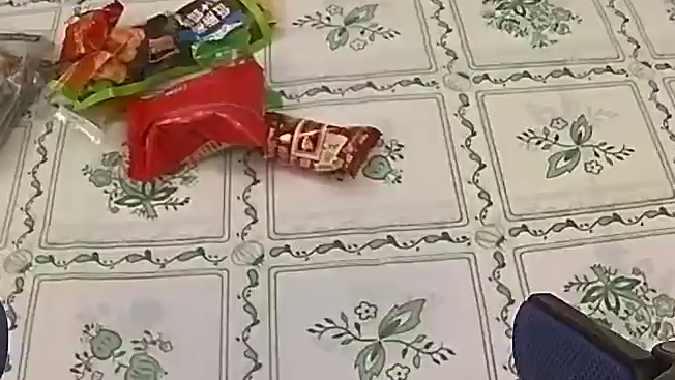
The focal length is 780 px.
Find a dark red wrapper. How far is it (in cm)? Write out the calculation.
Pixel: (213, 111)
Edges: (127, 138), (263, 100)
Span in the image = √((263 − 127)² + (138 − 100)²) = 141 px
Physical span ≈ 6.2 cm
Distance from the camera = focal length × physical span ÷ span in the image = 780 × 6.2 ÷ 141 = 34.3 cm
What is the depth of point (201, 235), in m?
0.32
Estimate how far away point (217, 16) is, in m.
0.39
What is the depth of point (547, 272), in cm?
29.3
